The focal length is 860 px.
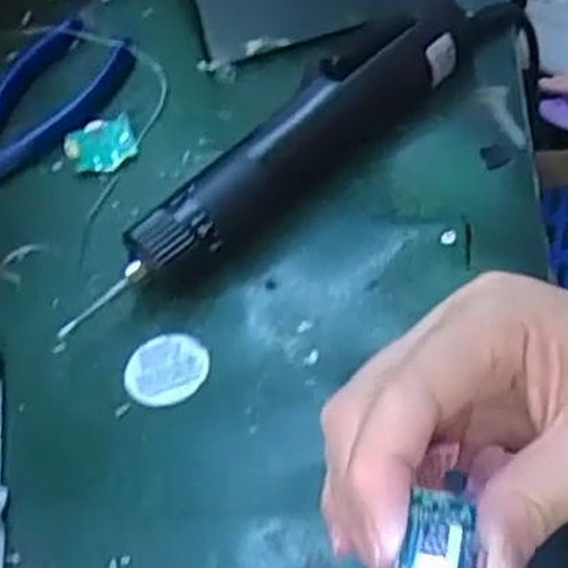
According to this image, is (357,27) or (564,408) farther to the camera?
(357,27)

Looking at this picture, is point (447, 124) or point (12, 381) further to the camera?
point (447, 124)

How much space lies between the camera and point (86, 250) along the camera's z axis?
41.0 centimetres

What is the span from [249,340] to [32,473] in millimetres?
100

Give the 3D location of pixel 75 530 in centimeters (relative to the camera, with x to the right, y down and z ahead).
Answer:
(-7.8, 9.3, 33.0)

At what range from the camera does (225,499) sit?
1.078ft

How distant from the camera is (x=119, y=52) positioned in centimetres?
45.3

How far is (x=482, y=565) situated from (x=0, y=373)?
23.5 cm

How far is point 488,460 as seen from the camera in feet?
0.880

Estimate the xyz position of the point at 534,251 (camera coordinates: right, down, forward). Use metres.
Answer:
(0.112, -0.014, 0.379)

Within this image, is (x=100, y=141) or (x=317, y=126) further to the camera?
(x=100, y=141)

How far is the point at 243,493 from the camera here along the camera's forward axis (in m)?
0.329

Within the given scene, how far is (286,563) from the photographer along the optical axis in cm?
31.4

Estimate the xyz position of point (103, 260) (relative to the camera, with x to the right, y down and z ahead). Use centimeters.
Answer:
(-8.3, -1.1, 40.7)

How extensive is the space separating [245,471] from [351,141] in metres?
0.163

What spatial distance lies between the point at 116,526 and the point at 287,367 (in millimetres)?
90

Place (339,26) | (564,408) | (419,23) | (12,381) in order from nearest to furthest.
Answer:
(564,408)
(12,381)
(419,23)
(339,26)

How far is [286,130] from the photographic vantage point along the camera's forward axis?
38.5 centimetres

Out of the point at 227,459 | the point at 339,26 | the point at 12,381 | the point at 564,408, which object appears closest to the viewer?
the point at 564,408

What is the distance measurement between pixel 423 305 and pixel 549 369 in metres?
0.142

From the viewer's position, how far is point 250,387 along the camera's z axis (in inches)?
13.86

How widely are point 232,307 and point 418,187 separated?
4.05 inches

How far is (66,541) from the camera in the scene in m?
0.328
